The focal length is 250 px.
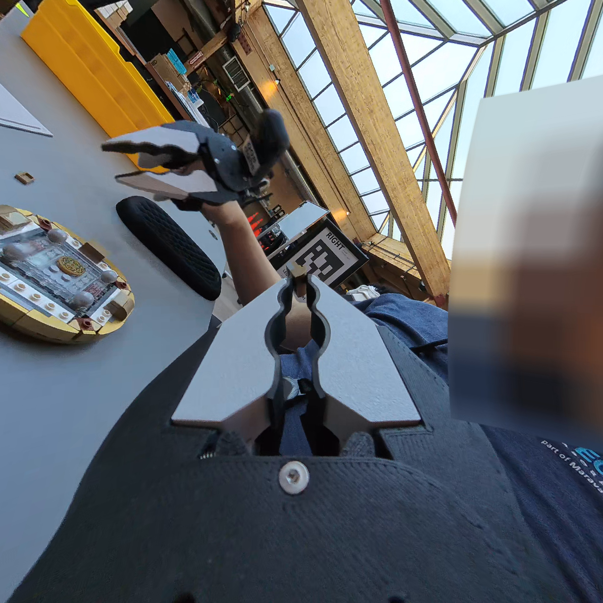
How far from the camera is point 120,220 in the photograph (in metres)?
0.320

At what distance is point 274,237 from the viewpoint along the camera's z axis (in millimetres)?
4106

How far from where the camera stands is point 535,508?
0.566 feet

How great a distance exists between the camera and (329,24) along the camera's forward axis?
343.6 centimetres

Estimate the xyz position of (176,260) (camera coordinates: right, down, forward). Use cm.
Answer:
(-17.4, -5.7, 35.2)

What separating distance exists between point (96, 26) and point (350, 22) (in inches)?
180.06

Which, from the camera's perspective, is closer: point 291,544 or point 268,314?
point 291,544

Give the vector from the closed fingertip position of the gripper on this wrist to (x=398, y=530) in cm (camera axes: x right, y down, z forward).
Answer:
(1.7, 5.4, -10.9)

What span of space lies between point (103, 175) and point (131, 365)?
1.020 feet

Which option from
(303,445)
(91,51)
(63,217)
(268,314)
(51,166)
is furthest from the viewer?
(91,51)

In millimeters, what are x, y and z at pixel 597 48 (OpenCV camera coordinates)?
(4106, -3510, 3506)

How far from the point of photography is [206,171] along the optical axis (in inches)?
12.61

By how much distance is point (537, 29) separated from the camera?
4.052 metres

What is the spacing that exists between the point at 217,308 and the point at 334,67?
4.356 meters

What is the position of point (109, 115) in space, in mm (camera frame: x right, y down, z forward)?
(-346, -336, 457)

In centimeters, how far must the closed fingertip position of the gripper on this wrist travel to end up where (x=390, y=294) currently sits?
32.5

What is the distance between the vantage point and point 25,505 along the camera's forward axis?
0.347 ft

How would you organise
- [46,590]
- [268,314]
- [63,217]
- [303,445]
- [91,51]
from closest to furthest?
1. [46,590]
2. [268,314]
3. [303,445]
4. [63,217]
5. [91,51]

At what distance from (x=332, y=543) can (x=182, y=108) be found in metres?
1.909

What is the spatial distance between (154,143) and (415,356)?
0.314 meters

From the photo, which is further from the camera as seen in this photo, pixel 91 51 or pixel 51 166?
pixel 91 51

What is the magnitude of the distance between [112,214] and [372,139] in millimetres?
4808

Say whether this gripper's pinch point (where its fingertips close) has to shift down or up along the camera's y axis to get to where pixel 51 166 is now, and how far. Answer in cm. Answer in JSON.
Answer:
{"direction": "up", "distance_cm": 12.5}

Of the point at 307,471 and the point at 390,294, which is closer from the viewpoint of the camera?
the point at 307,471

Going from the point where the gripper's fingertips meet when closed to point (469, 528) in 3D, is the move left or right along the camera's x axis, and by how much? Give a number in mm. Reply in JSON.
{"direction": "right", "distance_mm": 29}

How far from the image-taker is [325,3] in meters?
3.340

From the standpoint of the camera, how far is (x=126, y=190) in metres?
0.391
